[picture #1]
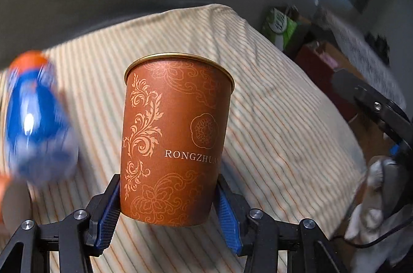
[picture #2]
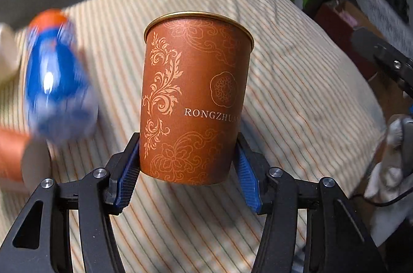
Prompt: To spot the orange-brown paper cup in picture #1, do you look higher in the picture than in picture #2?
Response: No.

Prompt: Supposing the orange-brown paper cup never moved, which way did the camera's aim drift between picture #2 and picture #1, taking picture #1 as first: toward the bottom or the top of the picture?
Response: The bottom.

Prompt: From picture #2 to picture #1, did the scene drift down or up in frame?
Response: Down.

